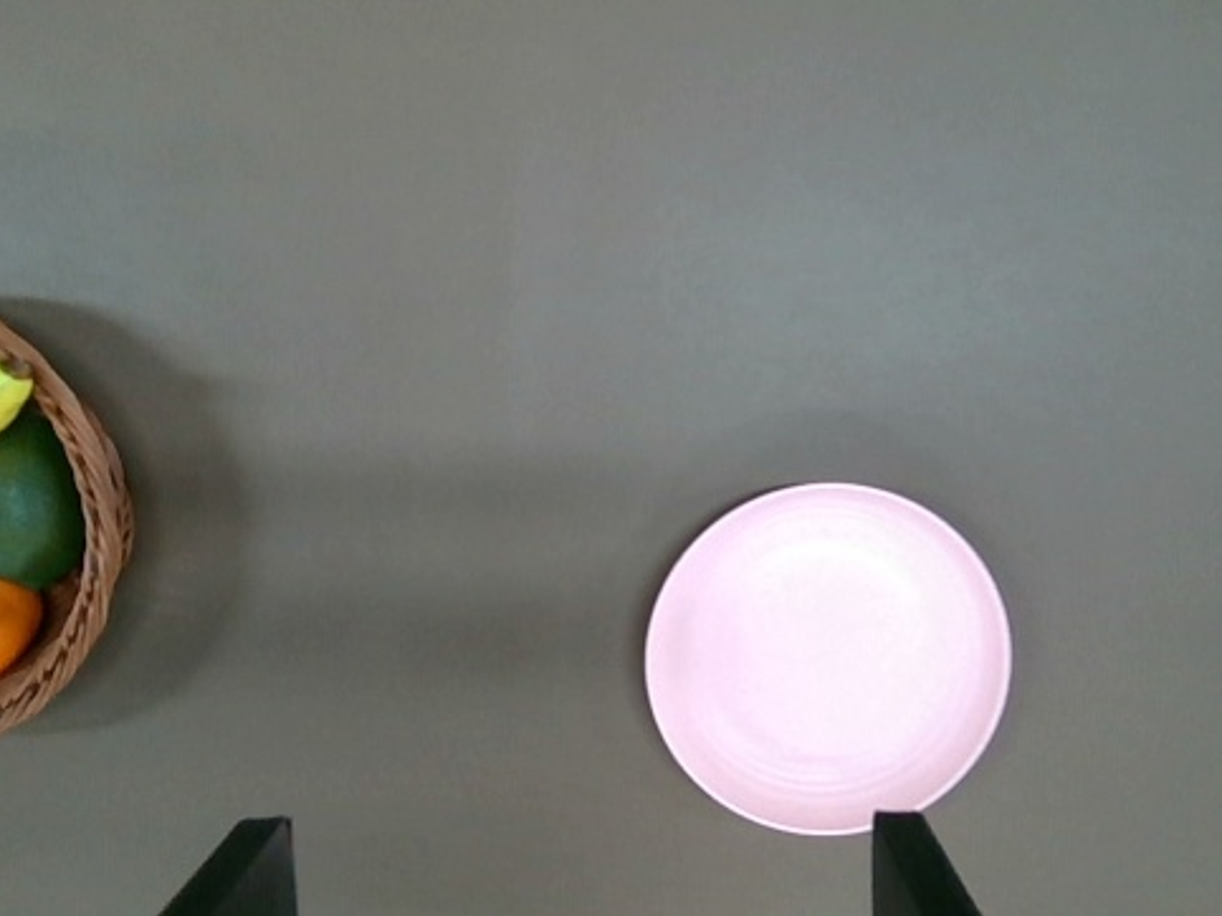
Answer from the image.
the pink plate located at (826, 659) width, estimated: 19.7 centimetres.
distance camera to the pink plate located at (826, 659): 54.8 centimetres.
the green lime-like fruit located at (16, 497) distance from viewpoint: 48.1 centimetres.
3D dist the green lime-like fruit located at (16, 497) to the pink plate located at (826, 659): 42.8 centimetres.
